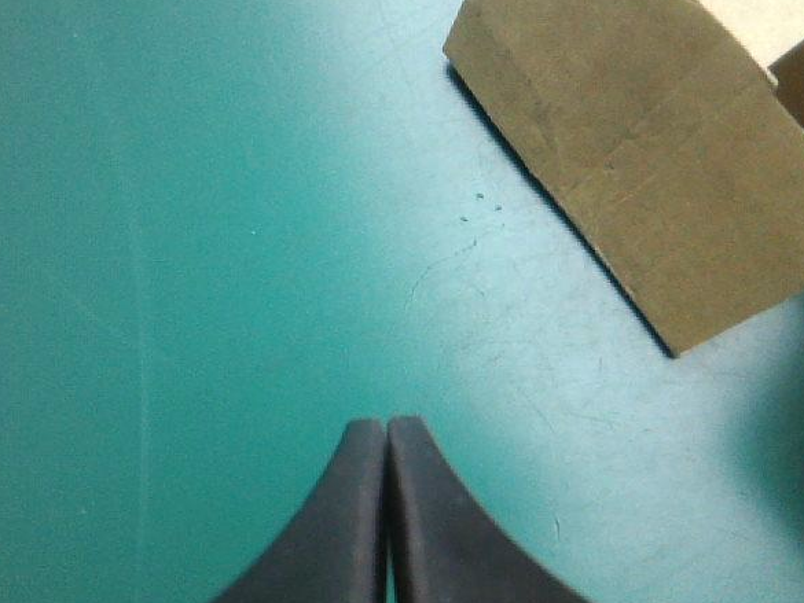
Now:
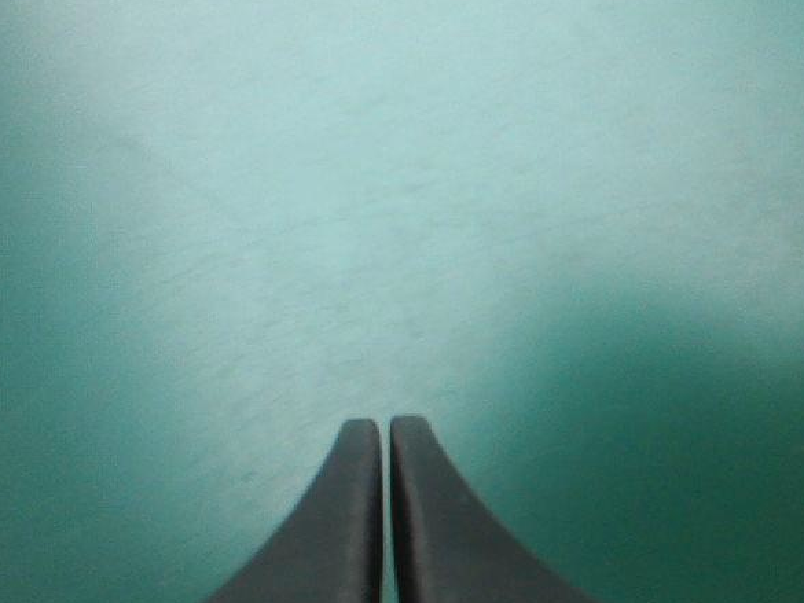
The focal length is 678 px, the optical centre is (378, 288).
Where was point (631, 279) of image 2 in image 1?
out of view
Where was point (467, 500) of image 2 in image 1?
on the gripper
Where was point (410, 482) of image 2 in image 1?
on the gripper
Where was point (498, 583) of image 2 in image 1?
on the gripper
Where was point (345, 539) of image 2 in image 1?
on the gripper
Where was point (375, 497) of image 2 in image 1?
on the gripper
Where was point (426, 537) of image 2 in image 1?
on the gripper
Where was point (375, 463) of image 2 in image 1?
on the gripper
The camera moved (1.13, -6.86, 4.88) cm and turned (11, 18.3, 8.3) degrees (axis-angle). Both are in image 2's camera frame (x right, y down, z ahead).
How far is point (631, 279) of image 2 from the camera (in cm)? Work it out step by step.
Match in image 1: out of view, so can't triangulate
Depth: about 32.3 cm
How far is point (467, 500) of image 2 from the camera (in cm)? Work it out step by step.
Match in image 1: it moves with the camera, so can't triangulate
Depth: about 8.8 cm
